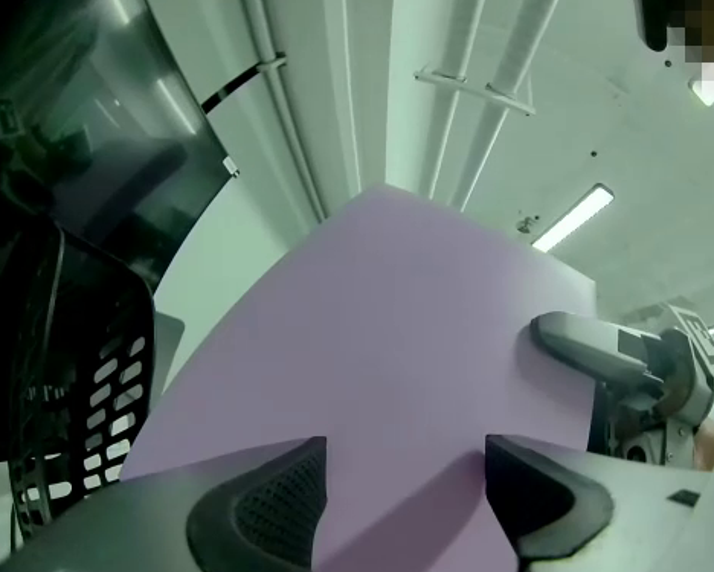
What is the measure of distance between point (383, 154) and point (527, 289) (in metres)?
1.17

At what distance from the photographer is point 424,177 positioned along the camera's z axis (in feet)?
3.61

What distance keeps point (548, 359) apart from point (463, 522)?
101 millimetres

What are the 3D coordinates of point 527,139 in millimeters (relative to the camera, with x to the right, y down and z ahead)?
(1390, -1374, 1549)

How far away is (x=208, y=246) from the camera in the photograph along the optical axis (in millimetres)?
732

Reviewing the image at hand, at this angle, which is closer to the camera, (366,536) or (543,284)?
(366,536)

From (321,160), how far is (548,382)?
44.76 inches

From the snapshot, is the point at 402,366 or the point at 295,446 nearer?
the point at 295,446

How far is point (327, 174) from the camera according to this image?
1079 mm

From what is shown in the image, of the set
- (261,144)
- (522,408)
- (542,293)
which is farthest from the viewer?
(261,144)

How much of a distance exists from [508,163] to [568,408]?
2.56 meters

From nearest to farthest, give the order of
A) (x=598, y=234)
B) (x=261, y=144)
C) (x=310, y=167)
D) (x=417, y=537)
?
1. (x=417, y=537)
2. (x=261, y=144)
3. (x=310, y=167)
4. (x=598, y=234)

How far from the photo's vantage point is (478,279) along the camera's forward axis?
0.14 meters

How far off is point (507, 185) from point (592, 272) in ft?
6.38

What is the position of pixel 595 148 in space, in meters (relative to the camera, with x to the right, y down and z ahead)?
(1.900, -1.310, 1.202)

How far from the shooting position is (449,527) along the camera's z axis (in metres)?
0.06

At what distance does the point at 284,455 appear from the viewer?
64 mm

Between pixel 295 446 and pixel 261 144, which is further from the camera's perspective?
pixel 261 144

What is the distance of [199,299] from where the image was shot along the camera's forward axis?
748 mm

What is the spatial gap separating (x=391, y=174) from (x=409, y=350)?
131.9 centimetres

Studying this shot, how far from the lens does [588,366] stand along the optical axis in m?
0.09

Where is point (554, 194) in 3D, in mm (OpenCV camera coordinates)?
(1949, -1050, 1797)

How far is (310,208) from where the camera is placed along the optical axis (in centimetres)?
124.9
